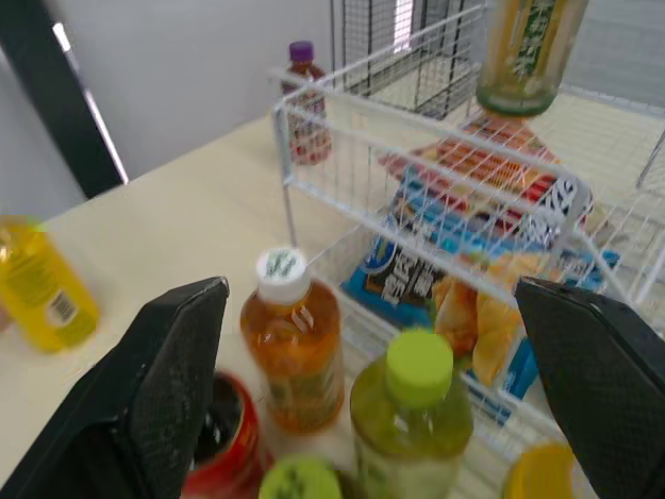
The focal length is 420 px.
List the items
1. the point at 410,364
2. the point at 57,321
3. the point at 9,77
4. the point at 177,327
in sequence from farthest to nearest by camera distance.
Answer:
the point at 9,77
the point at 57,321
the point at 410,364
the point at 177,327

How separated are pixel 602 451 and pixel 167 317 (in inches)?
3.08

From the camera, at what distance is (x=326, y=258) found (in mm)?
422

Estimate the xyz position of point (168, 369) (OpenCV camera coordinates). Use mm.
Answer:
(-27, 20, 69)

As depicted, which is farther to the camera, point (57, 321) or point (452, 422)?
point (57, 321)

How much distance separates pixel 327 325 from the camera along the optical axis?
252 millimetres

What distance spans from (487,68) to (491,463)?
27.5 centimetres

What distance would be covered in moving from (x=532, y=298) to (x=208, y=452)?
18.5 centimetres

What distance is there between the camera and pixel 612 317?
0.072 metres

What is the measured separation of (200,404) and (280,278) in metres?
0.152

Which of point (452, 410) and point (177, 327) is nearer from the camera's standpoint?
point (177, 327)

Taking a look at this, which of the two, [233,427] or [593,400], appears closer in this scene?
[593,400]

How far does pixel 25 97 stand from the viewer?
2.193ft

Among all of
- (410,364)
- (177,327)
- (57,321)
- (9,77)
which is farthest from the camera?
(9,77)

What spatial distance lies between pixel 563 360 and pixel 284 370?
7.85 inches

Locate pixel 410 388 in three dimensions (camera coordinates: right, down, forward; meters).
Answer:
(0.035, 0.063, 0.188)

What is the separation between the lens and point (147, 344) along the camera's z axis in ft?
0.220

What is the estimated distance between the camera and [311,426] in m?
0.313

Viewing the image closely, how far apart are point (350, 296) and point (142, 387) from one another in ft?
1.069

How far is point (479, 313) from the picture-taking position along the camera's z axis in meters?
0.291

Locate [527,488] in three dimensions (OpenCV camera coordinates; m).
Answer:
(0.086, 0.105, 0.182)

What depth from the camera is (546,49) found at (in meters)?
0.258

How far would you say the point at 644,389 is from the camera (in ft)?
0.202
